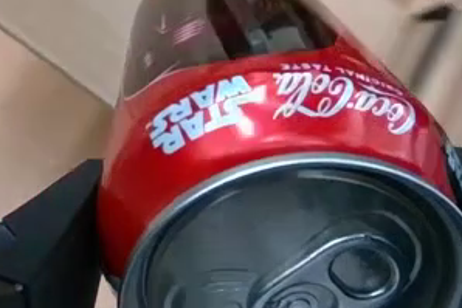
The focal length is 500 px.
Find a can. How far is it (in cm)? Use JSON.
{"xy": [292, 246], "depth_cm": 7.6}
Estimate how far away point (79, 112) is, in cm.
44.7
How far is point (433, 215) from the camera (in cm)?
7.3
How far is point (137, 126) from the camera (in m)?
0.084
